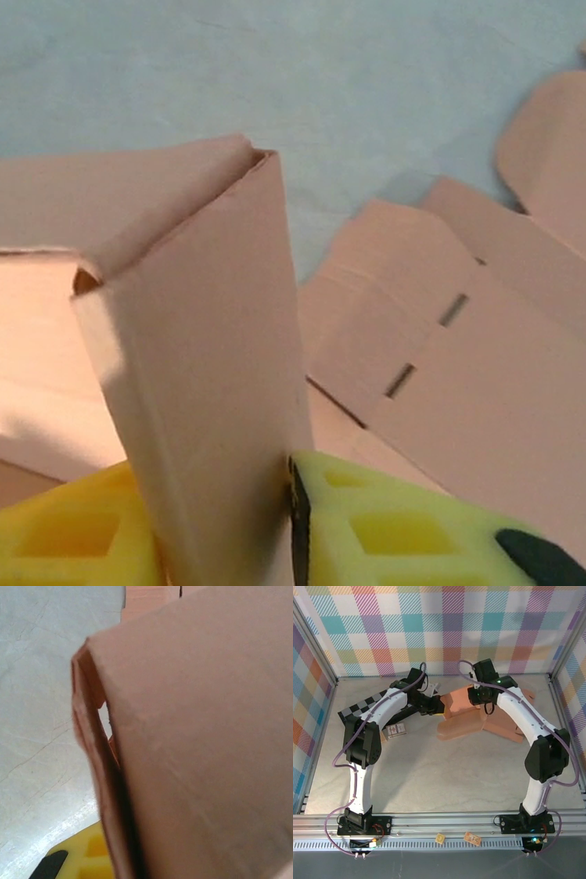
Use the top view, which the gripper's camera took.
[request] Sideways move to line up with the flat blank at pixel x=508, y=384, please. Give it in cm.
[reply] 13.8 centimetres to the right
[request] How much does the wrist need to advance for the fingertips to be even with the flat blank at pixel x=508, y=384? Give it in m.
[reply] 0.148 metres
